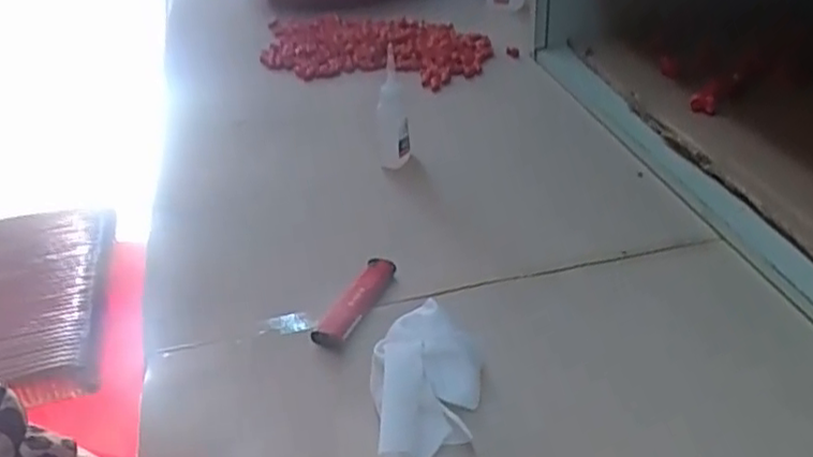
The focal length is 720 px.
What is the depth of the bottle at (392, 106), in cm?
54.2
